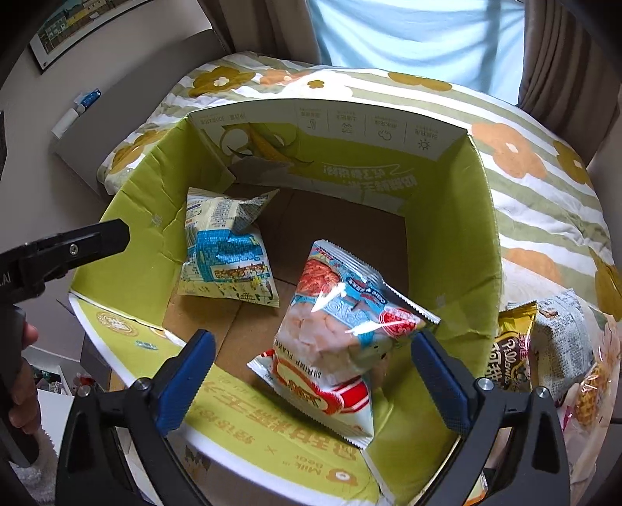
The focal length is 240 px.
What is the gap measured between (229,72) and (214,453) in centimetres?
128.3

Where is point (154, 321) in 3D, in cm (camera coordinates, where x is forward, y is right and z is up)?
(23.3, -18.6, -6.6)

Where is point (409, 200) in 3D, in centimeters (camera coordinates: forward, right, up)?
(22.3, 10.0, 6.6)

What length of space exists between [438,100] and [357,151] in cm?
74.0

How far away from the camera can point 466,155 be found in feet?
0.435

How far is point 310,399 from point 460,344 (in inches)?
3.94

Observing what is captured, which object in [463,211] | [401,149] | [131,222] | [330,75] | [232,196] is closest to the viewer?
[463,211]

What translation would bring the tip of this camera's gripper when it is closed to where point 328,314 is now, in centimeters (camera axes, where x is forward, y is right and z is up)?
(1.8, 0.9, 0.6)

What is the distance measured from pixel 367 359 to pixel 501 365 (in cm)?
12.2

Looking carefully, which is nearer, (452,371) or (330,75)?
(452,371)

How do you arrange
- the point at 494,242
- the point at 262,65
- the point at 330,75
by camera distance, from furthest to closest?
the point at 262,65 → the point at 330,75 → the point at 494,242

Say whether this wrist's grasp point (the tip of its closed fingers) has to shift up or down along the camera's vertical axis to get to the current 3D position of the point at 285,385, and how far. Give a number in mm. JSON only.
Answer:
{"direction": "down", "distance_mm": 50}

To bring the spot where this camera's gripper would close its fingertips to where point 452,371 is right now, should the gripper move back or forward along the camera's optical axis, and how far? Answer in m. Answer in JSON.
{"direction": "back", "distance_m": 0.057}

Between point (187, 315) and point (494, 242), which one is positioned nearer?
point (494, 242)

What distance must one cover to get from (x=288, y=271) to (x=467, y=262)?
6.64 inches

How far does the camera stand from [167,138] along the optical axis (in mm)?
213

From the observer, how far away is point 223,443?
0.276 ft

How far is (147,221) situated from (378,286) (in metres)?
0.250

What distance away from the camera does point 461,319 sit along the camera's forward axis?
0.367ft

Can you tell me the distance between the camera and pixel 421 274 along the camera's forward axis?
0.185 metres

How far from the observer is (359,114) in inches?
6.69

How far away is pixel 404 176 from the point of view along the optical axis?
0.203 m

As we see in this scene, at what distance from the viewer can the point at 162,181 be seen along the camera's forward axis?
0.744 ft

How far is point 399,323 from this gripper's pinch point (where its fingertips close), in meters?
0.053

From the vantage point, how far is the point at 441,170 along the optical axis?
0.165 metres

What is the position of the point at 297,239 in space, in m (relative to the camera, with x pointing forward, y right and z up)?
(0.255, -0.015, 0.028)
